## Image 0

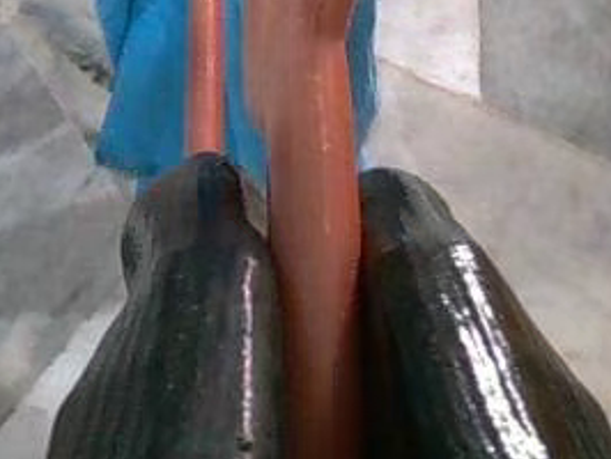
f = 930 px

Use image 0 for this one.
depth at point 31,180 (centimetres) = 84
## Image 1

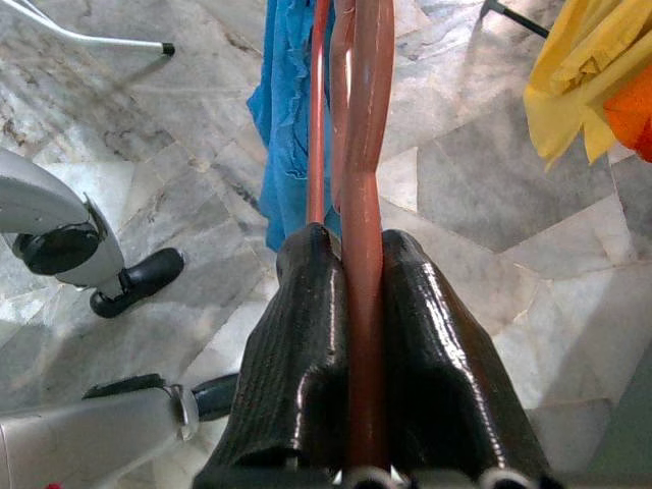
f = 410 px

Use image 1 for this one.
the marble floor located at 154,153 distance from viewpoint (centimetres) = 90
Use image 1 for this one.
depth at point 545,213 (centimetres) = 89
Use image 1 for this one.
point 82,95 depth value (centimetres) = 95
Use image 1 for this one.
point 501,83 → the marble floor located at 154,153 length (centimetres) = 82
